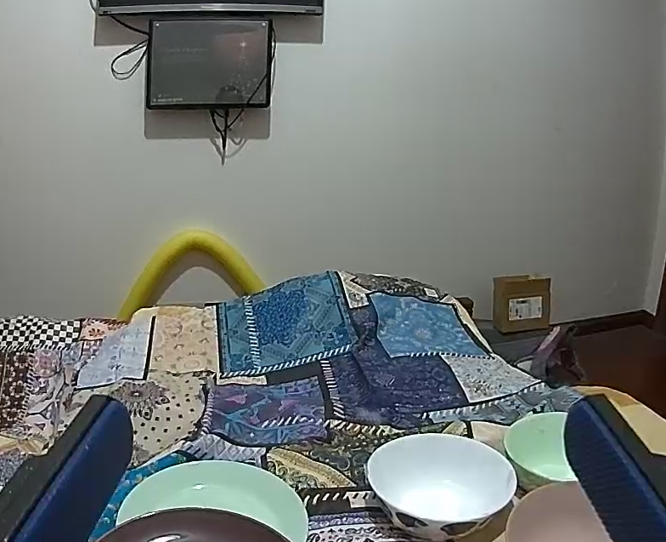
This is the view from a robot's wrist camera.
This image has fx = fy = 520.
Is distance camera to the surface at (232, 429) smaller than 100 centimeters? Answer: yes
